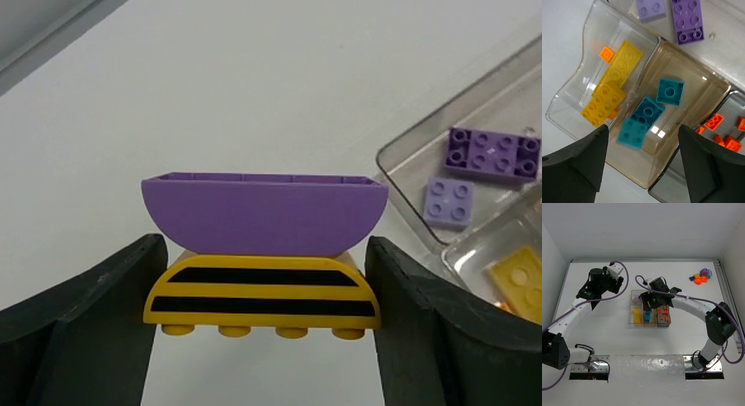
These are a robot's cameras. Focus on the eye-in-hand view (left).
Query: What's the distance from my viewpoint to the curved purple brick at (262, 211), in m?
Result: 0.120 m.
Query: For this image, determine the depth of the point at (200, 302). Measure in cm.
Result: Close to 12.4 cm.
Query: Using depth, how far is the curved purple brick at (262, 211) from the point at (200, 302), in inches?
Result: ~1.2 in
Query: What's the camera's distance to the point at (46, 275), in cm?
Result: The point at (46, 275) sits about 41.9 cm away.
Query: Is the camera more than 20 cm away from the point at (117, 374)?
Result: no
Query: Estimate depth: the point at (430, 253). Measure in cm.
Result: 34.4 cm or so.
